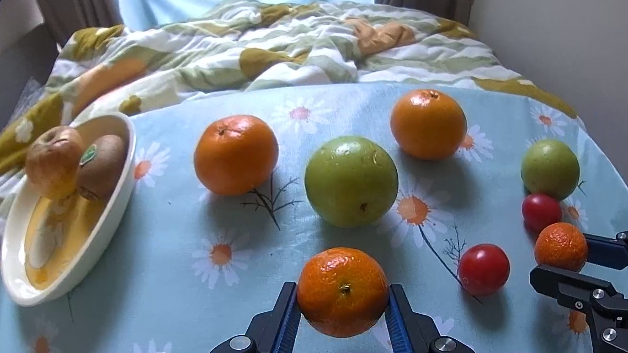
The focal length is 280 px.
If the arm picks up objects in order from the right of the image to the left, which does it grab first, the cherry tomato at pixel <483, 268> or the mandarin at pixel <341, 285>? the cherry tomato
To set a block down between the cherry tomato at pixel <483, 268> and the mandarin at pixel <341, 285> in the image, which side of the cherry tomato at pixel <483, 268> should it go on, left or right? left
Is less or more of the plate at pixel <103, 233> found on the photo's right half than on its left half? less
